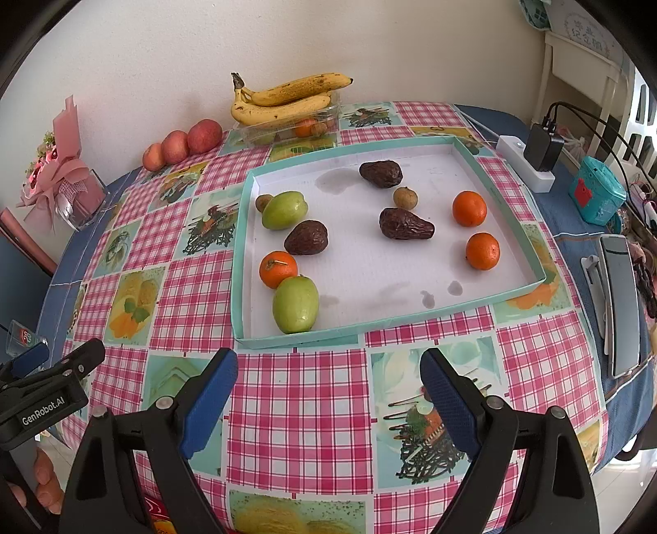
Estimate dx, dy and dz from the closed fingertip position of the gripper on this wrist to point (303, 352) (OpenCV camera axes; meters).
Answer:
(-0.022, 0.024, 0.081)

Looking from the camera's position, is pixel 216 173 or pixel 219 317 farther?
pixel 216 173

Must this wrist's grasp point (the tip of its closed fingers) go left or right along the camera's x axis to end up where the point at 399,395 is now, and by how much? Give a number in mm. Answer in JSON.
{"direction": "right", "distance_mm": 55}

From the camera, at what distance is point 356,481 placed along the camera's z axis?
0.147m

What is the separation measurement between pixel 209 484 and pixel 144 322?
20.6 cm

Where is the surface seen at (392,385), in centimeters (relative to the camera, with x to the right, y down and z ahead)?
(5.2, 8.2, 18.3)

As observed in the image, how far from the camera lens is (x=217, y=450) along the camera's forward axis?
0.560ft

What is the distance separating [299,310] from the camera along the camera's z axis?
195 mm

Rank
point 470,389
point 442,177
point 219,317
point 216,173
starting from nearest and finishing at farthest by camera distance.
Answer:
point 470,389 < point 219,317 < point 442,177 < point 216,173

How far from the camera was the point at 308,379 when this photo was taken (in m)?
0.197

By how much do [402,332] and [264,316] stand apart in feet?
0.409

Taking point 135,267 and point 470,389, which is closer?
point 470,389

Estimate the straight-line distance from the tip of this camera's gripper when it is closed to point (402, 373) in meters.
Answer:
0.091

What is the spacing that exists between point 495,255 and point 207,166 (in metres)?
0.465

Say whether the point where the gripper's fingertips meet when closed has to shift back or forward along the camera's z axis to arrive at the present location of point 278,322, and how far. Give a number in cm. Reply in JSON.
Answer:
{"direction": "forward", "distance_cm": 7.1}

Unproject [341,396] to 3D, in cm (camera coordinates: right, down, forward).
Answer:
(1.2, 9.0, 18.6)

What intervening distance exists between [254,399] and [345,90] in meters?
0.554

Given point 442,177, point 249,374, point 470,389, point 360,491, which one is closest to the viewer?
point 470,389

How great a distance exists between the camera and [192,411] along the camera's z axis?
0.211 feet

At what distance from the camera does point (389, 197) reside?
0.892ft

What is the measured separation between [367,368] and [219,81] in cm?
59.5

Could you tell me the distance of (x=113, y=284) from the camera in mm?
300

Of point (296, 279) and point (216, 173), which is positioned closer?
point (296, 279)

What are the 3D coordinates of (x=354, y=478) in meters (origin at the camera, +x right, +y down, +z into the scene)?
(0.021, 0.149, 0.148)

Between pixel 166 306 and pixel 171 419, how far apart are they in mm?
246

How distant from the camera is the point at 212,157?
1.374 ft

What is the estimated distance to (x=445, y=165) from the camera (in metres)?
0.286
